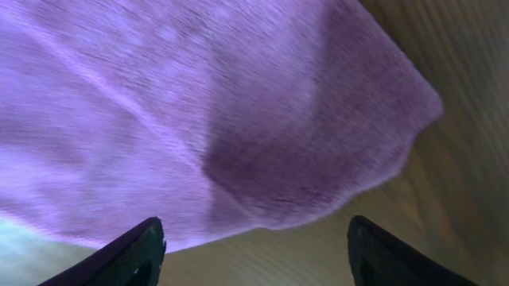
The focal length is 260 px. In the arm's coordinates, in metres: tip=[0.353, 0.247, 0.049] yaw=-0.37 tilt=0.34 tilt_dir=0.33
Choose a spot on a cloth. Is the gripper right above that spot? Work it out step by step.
Cloth: pixel (211, 114)
Going straight down, the gripper lands at: (226, 180)
Error right in the picture ≈ -0.007 m
Error up in the picture ≈ 0.038 m
Picture right, in the arm's axes = (cos(yaw), sin(yaw)) = (cos(-0.37), sin(-0.37)) = (0.932, -0.362)
Picture up, in the arm's axes = (-sin(yaw), cos(yaw)) = (0.362, 0.932)
Move = error right · picture right + error up · picture up = -0.007 · (0.932, -0.362) + 0.038 · (0.362, 0.932) = (0.007, 0.038) m
Target = tip + move = (0.353, 0.247) + (0.007, 0.038) = (0.360, 0.285) m
Length of the move = √(0.007² + 0.038²) = 0.039 m
Lined up (within 0.02 m)? 0.039 ≥ 0.02, so no
